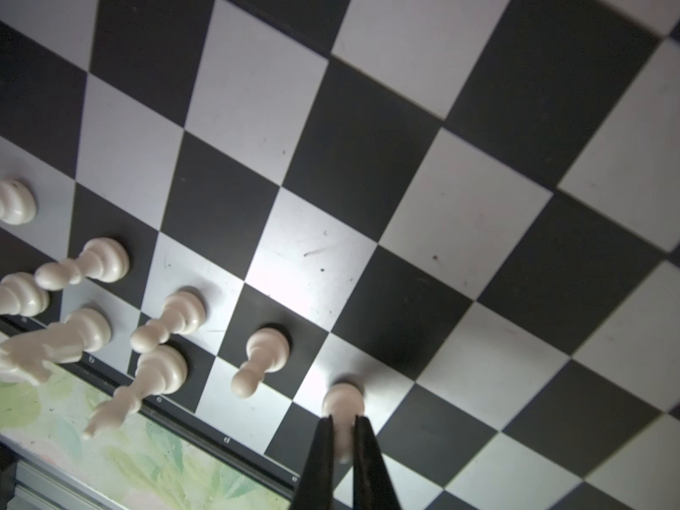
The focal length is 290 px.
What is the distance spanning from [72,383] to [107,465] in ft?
0.20

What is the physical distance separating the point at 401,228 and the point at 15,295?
0.15 meters

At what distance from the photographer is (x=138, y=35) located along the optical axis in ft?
0.29

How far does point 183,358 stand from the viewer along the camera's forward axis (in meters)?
0.12

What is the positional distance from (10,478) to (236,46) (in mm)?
318

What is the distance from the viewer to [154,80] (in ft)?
0.30

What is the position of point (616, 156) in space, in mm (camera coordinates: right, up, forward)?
(72, 24, 74)

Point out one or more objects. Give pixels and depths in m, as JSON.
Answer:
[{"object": "white pawn", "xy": [341, 400], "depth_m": 0.100}, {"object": "black-and-silver board", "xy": [429, 177], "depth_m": 0.084}]

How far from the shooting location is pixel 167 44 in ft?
0.29

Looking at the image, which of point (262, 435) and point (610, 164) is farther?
point (262, 435)

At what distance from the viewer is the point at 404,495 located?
11.6 centimetres

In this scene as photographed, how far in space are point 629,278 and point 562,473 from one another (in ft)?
0.23

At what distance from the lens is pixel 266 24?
0.08 meters

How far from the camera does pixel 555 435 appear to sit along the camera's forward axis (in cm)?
9.7

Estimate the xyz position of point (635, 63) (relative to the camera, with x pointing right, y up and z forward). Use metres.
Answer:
(0.071, 0.043, 0.070)

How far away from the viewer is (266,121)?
0.09 metres

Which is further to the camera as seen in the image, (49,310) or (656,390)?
(49,310)

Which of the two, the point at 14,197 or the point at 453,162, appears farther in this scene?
the point at 14,197
